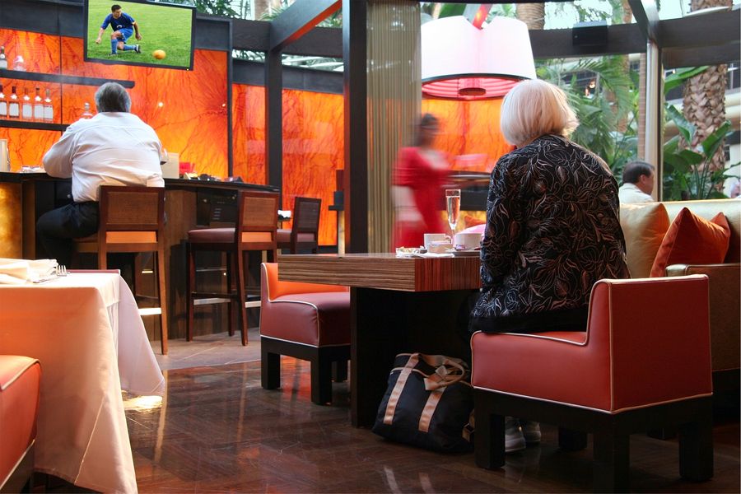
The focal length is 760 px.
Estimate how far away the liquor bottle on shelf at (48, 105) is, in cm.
869.5
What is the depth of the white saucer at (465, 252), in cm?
301.8
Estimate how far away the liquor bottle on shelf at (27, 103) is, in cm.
857.0
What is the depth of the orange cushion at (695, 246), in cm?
322.3
